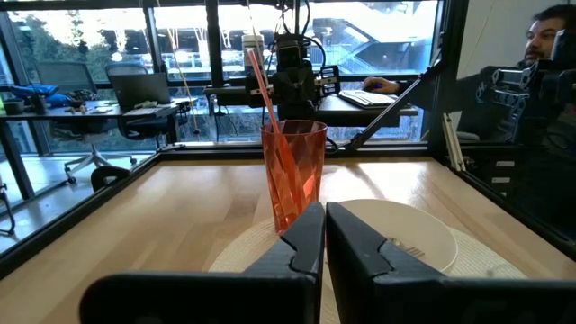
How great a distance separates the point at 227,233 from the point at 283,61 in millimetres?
347

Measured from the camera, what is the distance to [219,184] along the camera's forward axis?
0.624m

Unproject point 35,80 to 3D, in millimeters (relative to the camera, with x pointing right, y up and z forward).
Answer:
(-2849, 935, 3216)

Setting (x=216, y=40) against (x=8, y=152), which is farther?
(x=8, y=152)

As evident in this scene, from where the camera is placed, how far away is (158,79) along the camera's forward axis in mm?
2128

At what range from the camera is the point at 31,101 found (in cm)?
212.6

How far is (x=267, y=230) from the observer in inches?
17.29

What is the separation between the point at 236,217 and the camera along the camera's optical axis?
1.598 feet

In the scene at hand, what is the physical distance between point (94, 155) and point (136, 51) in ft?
3.878

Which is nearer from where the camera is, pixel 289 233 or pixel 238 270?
pixel 289 233

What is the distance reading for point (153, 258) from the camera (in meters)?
0.391

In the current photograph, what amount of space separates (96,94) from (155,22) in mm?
952

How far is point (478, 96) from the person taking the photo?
659mm

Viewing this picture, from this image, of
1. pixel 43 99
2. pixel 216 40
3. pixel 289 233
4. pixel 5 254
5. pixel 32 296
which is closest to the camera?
pixel 289 233

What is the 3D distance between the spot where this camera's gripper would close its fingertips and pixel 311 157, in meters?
0.272

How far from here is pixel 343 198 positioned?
0.536m

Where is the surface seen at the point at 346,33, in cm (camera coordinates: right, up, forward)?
(59.1, 139.5, 309.9)

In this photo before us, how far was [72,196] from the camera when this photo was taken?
2625 mm

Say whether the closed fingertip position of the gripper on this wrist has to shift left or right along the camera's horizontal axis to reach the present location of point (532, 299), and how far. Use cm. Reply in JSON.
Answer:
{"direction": "right", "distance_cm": 1.9}

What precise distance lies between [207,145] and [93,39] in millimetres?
3128

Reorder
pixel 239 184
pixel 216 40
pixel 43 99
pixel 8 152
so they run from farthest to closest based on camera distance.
pixel 8 152 > pixel 43 99 > pixel 216 40 > pixel 239 184

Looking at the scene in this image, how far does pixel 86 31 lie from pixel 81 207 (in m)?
3.412

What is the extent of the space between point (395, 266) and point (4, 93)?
3062 millimetres

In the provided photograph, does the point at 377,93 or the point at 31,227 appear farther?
the point at 31,227

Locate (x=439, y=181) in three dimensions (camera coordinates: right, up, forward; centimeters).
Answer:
(30.3, -3.5, 58.9)

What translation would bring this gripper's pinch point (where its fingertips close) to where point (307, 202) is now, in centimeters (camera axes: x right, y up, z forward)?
(1.3, -3.3, 29.3)

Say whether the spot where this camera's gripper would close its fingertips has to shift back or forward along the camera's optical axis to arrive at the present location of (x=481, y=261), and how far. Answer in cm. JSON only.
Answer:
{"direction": "forward", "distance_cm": 24.6}
